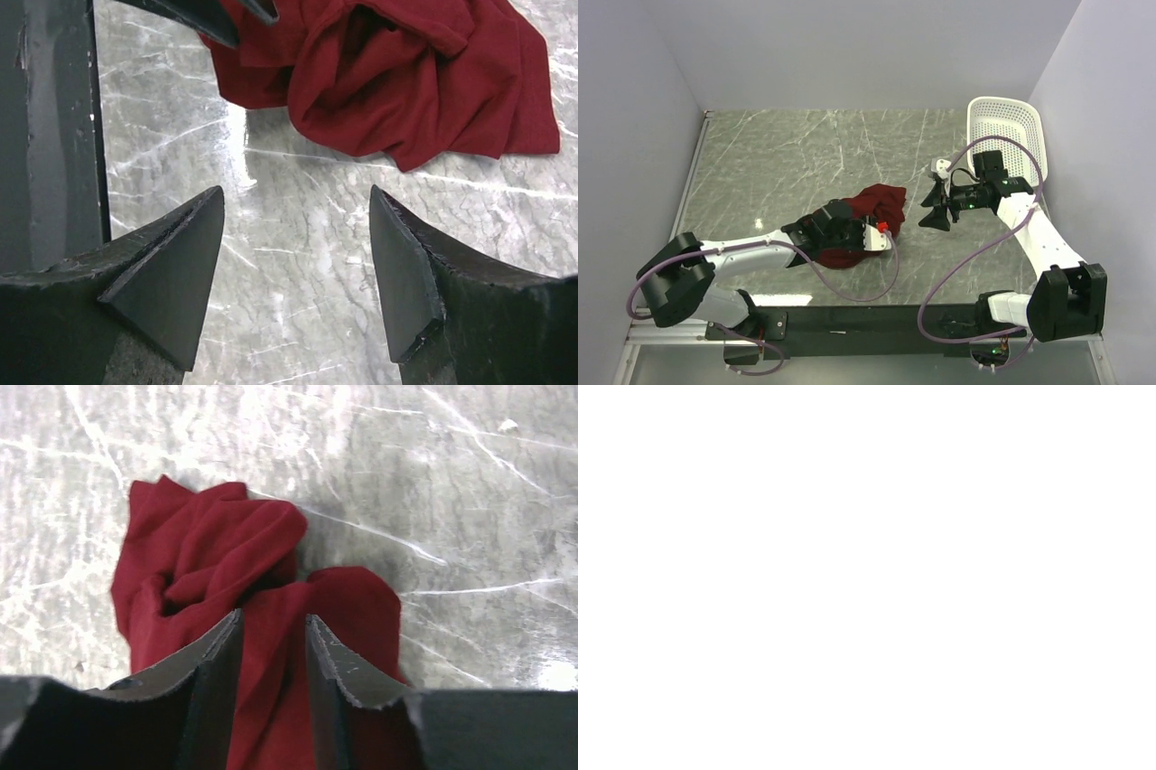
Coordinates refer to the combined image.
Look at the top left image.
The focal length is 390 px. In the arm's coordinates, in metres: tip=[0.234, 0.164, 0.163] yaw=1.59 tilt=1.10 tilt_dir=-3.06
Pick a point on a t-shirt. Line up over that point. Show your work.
T-shirt: pixel (409, 44)
Going straight down, the gripper lands at: (330, 218)
Error right in the image ≈ 0.061 m
Error up in the image ≈ 0.117 m
Image right, in the arm's axes = (cos(yaw), sin(yaw)) = (cos(1.59), sin(1.59)) = (-0.019, 1.000)
Image up, in the arm's axes = (-sin(yaw), cos(yaw)) = (-1.000, -0.019)
Move = error right * image right + error up * image up = 0.061 * (-0.019, 1.000) + 0.117 * (-1.000, -0.019) = (-0.118, 0.059) m
Target = tip + move = (0.234, 0.164) + (-0.118, 0.059) = (0.116, 0.223) m
Distance to move = sqrt((-0.118)^2 + 0.059^2) = 0.132 m
Lined up before the move (within 0.02 m)? 0.132 >= 0.02, so no
